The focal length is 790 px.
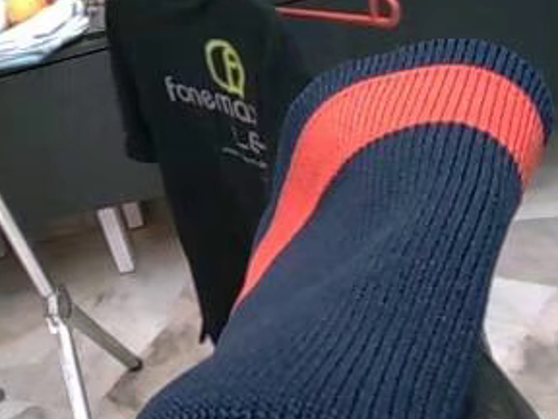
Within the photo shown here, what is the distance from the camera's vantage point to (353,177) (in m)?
0.09

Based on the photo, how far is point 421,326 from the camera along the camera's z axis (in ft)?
0.22

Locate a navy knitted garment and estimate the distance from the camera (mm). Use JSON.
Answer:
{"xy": [386, 309], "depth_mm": 68}

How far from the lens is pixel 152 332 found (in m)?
1.56

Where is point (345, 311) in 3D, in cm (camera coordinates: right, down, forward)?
(0.6, 0.9, 6.8)

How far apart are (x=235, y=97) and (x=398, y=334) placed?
0.85m

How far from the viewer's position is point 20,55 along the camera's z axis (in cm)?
147.6

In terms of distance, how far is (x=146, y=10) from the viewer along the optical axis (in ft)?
3.11

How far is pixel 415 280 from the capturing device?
71 millimetres

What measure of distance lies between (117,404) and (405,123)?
136.6cm

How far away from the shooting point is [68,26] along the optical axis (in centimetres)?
157.6

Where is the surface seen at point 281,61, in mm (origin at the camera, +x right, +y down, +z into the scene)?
(2, -153, 832)

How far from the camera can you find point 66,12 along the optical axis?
1.65 m

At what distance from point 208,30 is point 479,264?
84.0 cm

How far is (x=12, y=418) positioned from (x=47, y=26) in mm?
787
